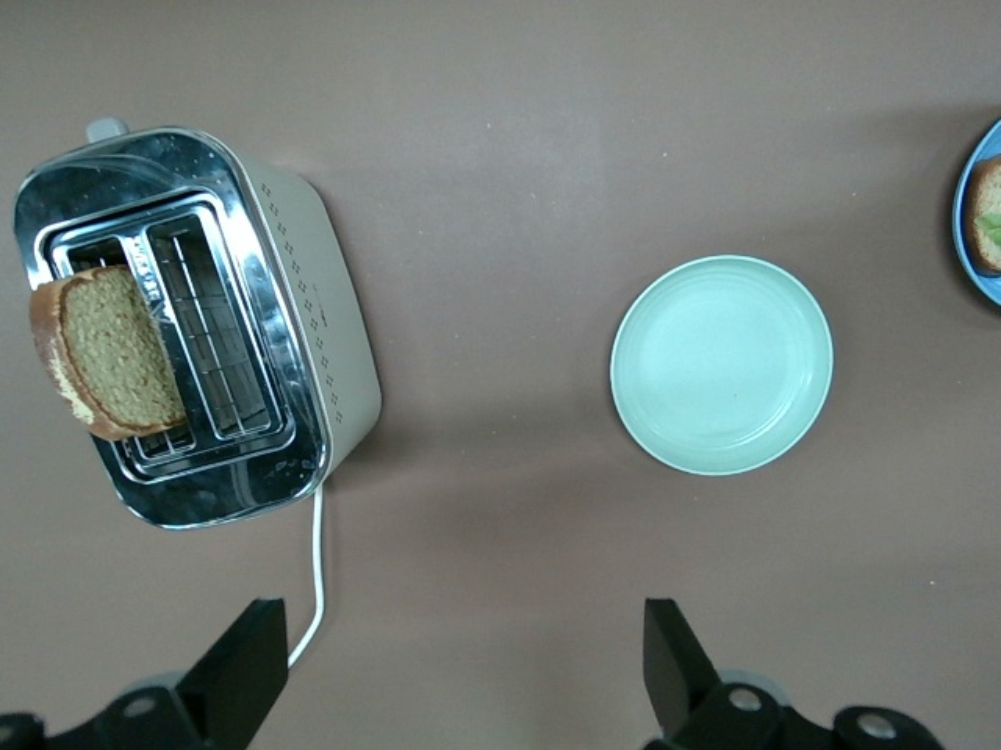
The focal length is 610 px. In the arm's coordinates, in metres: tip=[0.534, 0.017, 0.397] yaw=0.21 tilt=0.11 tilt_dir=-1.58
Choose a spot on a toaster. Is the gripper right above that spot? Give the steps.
Toaster: at (224, 235)
Spot straight below the gripper: (505, 362)
Error right in the picture ~ -0.164 m
Error up in the picture ~ 0.112 m
Picture right, in the arm's axes = (cos(yaw), sin(yaw)) = (cos(0.21), sin(0.21)) = (0.978, 0.208)
Picture up, in the arm's axes = (-sin(yaw), cos(yaw)) = (-0.208, 0.978)
Move = error right * picture right + error up * picture up = -0.164 * (0.978, 0.208) + 0.112 * (-0.208, 0.978) = (-0.184, 0.075) m
Target = tip + move = (0.534, 0.017) + (-0.184, 0.075) = (0.350, 0.092) m
Length of the move = sqrt((-0.184)**2 + 0.075**2) = 0.199 m
Lined up (within 0.02 m)? 0.199 >= 0.02, so no
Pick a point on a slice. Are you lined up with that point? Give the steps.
Slice: at (99, 344)
Spot straight below the gripper: (505, 362)
Error right in the picture ~ -0.234 m
Error up in the picture ~ 0.049 m
Picture right, in the arm's axes = (cos(yaw), sin(yaw)) = (cos(0.21), sin(0.21)) = (0.978, 0.208)
Picture up, in the arm's axes = (-sin(yaw), cos(yaw)) = (-0.208, 0.978)
Move = error right * picture right + error up * picture up = -0.234 * (0.978, 0.208) + 0.049 * (-0.208, 0.978) = (-0.239, -0.001) m
Target = tip + move = (0.534, 0.017) + (-0.239, -0.001) = (0.295, 0.016) m
Length of the move = sqrt((-0.239)**2 + (-0.001)**2) = 0.239 m
Lined up (within 0.02 m)? 0.239 >= 0.02, so no
